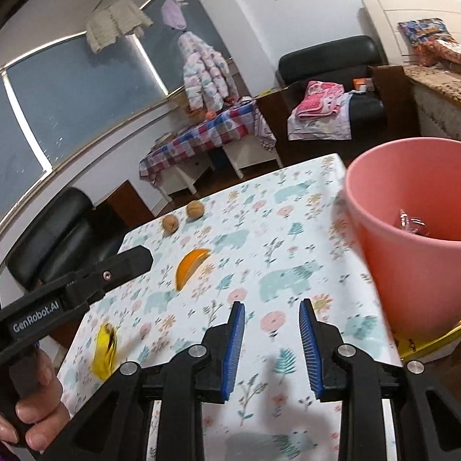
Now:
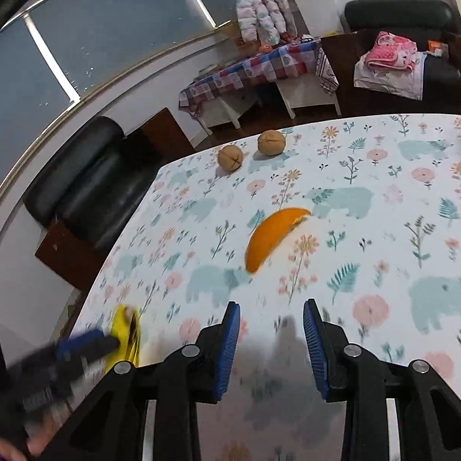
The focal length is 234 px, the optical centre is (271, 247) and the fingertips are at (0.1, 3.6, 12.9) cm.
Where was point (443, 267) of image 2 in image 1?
[283, 264]
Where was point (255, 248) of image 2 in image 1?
[178, 275]
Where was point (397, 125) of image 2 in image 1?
[277, 179]
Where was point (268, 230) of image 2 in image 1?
[184, 263]
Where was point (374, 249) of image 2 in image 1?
[243, 263]
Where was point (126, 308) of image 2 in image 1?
[107, 324]
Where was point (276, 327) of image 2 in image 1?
[189, 315]
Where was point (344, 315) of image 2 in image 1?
[223, 301]
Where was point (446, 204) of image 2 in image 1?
[295, 225]
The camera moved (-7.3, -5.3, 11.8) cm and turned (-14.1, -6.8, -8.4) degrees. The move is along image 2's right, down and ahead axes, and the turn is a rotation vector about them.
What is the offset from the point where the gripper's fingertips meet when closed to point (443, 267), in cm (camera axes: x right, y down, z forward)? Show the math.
In image 1: (283, 264)
Lens distortion: too large to triangulate
Estimated depth: about 12.7 cm
Right of the camera: about 11.8 cm
Down from the camera: about 1.4 cm
From the fingertips = (right, down, depth) - fingertips = (11.8, 1.4, 12.7) - (0.1, 3.6, 12.9) = (11.7, -2.2, -0.2) cm
If I closed now, would that point be between the fingertips? no
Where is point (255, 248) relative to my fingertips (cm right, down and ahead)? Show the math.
In image 1: (178, 275)
Lens distortion: too large to triangulate
Estimated depth: about 18.5 cm
Right of the camera = (x - centre x) * depth / focal length = (255 - 271) * 18.5 / 234 = -1.3 cm
Down from the camera = (y - centre y) * depth / focal length = (248 - 247) * 18.5 / 234 = 0.1 cm
From the fingertips = (right, down, depth) - fingertips = (-1.3, 0.1, 18.5) - (0.1, 3.6, 12.9) = (-1.4, -3.5, 5.6) cm
If I closed now, would that point be between the fingertips? no
